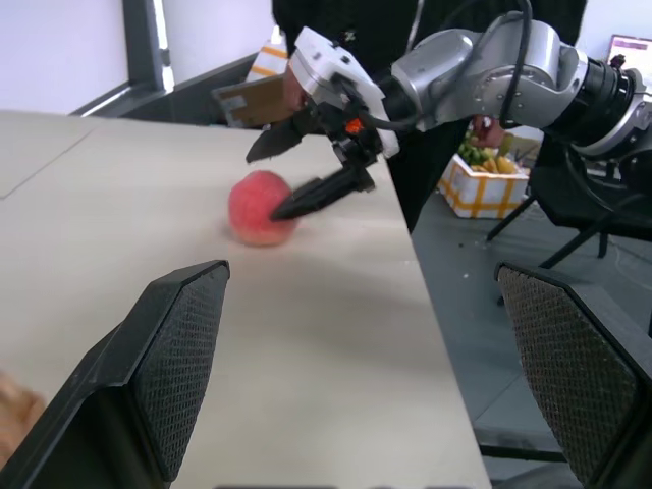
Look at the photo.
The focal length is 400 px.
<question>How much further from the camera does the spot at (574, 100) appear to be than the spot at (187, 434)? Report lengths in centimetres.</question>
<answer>My estimate is 21.7 centimetres.</answer>
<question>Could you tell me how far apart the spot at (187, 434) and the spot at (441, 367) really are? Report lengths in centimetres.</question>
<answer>Roughly 21.9 centimetres in a straight line.</answer>
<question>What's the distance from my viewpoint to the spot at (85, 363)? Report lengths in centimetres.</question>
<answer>Depth: 6.3 centimetres.</answer>
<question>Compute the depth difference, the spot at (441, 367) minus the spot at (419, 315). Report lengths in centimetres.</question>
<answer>That's about -4.0 centimetres.</answer>
